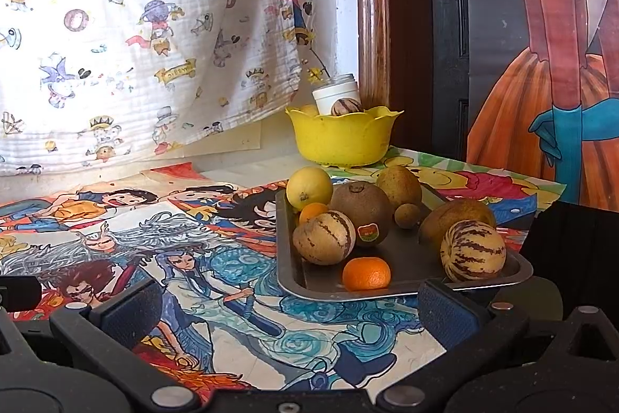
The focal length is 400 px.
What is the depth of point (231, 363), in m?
0.208
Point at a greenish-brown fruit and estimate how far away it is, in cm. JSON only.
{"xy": [399, 185], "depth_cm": 42.7}
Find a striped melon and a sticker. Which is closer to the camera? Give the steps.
Striped melon: pixel (323, 237), depth ≈ 31.1 cm
Sticker: pixel (367, 232), depth ≈ 34.4 cm
Compare the depths: 31.1 < 34.4
Answer: striped melon
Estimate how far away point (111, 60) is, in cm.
48.6
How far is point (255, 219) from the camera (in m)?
0.452
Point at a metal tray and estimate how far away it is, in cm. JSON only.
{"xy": [290, 273], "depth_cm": 28.4}
